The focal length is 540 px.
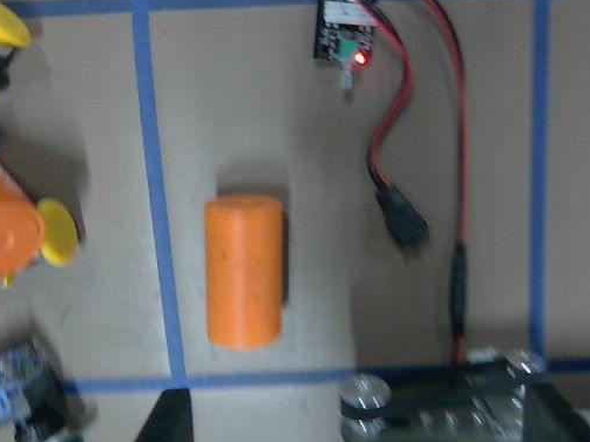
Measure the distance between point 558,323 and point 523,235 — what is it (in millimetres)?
65

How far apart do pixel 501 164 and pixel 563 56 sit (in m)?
0.074

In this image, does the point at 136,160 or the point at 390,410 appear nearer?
the point at 390,410

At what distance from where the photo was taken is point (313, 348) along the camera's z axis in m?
0.364

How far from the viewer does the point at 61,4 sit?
325mm

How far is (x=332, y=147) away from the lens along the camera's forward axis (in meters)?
0.337

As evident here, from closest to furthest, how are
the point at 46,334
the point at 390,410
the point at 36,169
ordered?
the point at 390,410
the point at 36,169
the point at 46,334

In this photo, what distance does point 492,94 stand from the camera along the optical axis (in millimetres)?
327

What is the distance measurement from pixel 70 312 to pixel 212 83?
17.7 cm

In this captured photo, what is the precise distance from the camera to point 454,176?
33.8cm

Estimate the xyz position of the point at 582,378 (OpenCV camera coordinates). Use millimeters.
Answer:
(192, 105, 361)

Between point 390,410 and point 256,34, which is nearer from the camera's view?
point 390,410

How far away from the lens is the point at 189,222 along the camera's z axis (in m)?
0.350

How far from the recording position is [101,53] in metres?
0.329

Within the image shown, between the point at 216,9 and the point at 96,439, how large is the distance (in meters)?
0.297

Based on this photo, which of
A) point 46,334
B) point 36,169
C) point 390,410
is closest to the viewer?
point 390,410

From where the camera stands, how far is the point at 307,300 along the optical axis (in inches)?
14.08

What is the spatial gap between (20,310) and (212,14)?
0.229 m

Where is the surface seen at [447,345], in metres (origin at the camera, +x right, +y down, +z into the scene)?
(0.100, 0.082, 0.359)

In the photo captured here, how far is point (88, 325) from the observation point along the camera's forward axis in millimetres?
366

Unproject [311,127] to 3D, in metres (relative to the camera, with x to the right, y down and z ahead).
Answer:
(0.010, -0.058, 0.335)

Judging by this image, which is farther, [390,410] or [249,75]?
[249,75]

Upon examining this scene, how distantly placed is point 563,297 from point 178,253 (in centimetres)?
25.2
